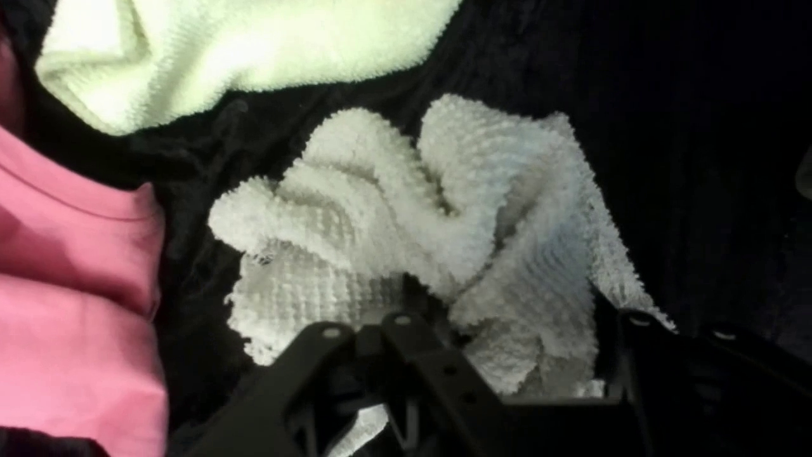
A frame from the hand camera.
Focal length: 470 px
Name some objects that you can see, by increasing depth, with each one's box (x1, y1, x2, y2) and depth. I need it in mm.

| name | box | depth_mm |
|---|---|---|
| white textured towel | [209, 95, 671, 398] | 127 |
| white textured towel | [36, 0, 461, 135] | 158 |
| pink cloth | [0, 37, 168, 457] | 192 |

